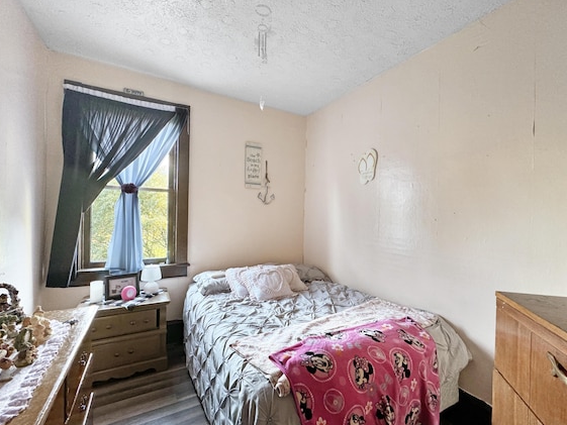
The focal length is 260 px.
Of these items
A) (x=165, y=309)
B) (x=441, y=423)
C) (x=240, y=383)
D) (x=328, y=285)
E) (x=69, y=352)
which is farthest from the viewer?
(x=328, y=285)

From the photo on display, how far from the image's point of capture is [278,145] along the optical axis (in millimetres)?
3303

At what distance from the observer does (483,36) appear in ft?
5.48

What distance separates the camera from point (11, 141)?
5.23ft

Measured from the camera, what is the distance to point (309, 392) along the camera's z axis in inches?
44.6

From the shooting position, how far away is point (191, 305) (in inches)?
92.6

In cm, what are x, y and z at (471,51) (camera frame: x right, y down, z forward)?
(129, -110, 173)

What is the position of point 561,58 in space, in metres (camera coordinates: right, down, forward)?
(1.49, -0.82, 1.34)

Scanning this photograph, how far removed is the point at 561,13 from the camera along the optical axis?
1.34 metres

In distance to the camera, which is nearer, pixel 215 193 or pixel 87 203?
pixel 87 203

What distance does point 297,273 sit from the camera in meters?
2.92

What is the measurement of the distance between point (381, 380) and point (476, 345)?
874mm

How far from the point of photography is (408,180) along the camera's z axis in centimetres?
213

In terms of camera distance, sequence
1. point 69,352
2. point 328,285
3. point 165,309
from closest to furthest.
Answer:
point 69,352 → point 165,309 → point 328,285

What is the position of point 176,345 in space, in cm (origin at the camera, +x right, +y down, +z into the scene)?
(-108, 136, 266)

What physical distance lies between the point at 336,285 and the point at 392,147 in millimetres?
1469

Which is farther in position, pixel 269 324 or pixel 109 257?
pixel 109 257

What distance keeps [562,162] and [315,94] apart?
2162 mm

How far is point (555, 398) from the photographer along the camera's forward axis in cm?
65

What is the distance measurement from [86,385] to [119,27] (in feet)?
7.55

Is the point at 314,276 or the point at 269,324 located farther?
the point at 314,276

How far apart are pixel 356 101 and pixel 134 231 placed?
2.54 meters

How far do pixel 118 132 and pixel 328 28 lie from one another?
2.02 metres
